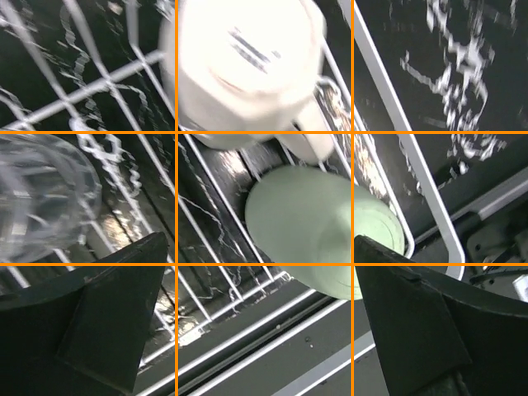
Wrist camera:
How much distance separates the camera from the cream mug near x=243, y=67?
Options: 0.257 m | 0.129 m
0.129 m
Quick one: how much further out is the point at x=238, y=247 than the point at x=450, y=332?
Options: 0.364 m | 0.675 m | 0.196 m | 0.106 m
0.196 m
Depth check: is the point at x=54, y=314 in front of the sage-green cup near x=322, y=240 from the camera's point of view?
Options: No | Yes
Yes
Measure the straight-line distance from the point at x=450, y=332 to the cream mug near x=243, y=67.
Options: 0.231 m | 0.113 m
0.113 m
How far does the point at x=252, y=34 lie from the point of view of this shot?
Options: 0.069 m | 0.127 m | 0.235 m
0.127 m
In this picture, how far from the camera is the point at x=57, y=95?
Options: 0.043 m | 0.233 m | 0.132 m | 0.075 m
0.233 m
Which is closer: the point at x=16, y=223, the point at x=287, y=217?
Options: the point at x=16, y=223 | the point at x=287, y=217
the point at x=16, y=223
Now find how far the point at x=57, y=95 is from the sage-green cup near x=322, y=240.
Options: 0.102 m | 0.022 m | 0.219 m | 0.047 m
0.219 m
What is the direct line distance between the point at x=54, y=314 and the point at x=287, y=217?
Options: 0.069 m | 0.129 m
0.129 m
